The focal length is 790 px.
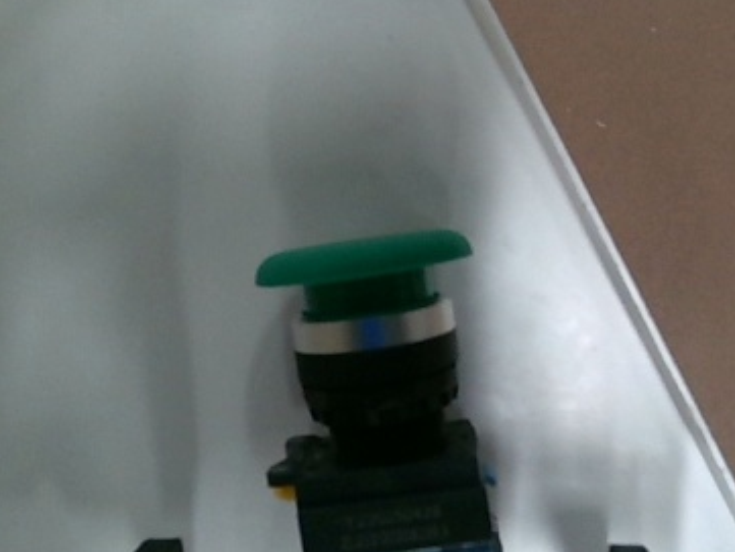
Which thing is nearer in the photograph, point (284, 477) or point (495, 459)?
point (284, 477)

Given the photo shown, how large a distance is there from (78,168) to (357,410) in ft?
0.29

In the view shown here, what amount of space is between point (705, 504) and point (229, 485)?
4.16 inches

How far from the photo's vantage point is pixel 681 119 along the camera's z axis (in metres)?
0.23

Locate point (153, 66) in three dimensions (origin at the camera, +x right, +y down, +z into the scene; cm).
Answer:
(-4.7, -4.6, 18.0)

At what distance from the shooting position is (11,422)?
0.18m

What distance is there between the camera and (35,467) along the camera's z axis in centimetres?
18.4

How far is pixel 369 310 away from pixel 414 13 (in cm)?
7.4

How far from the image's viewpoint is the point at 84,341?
0.598 feet

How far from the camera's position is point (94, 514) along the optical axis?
0.18m

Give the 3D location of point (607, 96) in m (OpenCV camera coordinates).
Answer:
(0.074, -0.055, 0.235)

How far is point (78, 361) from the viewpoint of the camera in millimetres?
182

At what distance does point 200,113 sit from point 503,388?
9.0cm

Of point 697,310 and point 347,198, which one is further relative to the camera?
point 697,310

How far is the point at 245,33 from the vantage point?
17.8 cm

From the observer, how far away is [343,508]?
0.449 ft

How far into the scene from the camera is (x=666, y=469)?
167 millimetres

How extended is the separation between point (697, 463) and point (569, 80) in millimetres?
123

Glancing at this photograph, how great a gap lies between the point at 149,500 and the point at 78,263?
5.5 cm

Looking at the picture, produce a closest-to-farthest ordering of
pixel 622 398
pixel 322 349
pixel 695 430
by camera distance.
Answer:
pixel 322 349, pixel 622 398, pixel 695 430

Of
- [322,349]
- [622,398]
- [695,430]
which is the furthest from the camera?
[695,430]

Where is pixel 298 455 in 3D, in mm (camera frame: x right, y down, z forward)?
(-12, 33, 146)

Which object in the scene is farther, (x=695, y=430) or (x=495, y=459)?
(x=695, y=430)
